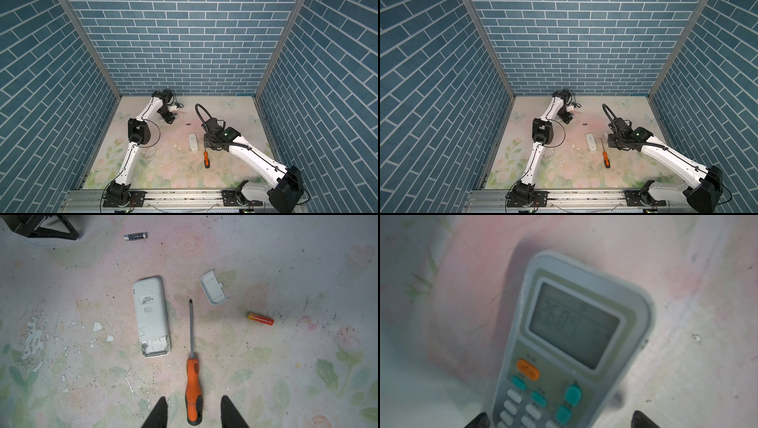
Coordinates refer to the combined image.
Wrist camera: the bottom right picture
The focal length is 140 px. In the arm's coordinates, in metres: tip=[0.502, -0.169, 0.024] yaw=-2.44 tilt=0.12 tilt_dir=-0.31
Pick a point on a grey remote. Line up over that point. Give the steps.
Grey remote: at (570, 349)
Going straight down, the gripper lands at: (557, 418)
Offset right in the image: about 0.006 m
Offset up in the image: about 0.050 m
Image right, in the arm's axes = (cos(yaw), sin(yaw)) = (cos(-2.44), sin(-2.44)) = (-0.764, -0.645)
Image up, in the arm's axes = (-sin(yaw), cos(yaw)) = (0.645, -0.764)
Move = offset right * image right + offset up * image up = 0.006 * (-0.764, -0.645) + 0.050 * (0.645, -0.764) = (0.028, -0.042) m
New position = tip + move = (0.502, -0.169) + (0.028, -0.042) = (0.530, -0.211) m
Length of the move = sqrt(0.028^2 + (-0.042)^2) = 0.050 m
Lined up before moving (within 0.02 m)? 0.050 >= 0.02, so no
